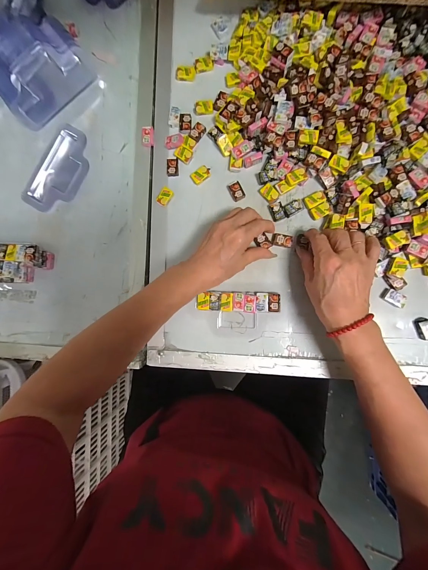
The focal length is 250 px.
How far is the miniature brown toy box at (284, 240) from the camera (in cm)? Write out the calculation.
Endpoints: (272, 239), (292, 242)
Physical size ≈ 2.9 cm
Size in pixels = √((292 − 272)² + (242 − 239)²) = 20 px
Depth = focal length × physical size ÷ size in pixels = 250 × 2.9 ÷ 20 = 36.2 cm
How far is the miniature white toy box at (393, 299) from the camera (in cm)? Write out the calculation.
Endpoints: (382, 290), (405, 303)
Physical size ≈ 3.5 cm
Size in pixels = √((405 − 382)² + (303 − 290)²) = 26 px
Depth = focal length × physical size ÷ size in pixels = 250 × 3.5 ÷ 26 = 33.7 cm
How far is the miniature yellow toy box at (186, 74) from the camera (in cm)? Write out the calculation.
Endpoints: (175, 73), (195, 73)
Physical size ≈ 3.1 cm
Size in pixels = 195 − 175 = 20 px
Depth = focal length × physical size ÷ size in pixels = 250 × 3.1 ÷ 20 = 38.8 cm
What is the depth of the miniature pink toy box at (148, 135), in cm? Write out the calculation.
Endpoints: (147, 126), (147, 147)
Physical size ≈ 3.2 cm
Size in pixels = 147 − 126 = 21 px
Depth = focal length × physical size ÷ size in pixels = 250 × 3.2 ÷ 21 = 38.1 cm
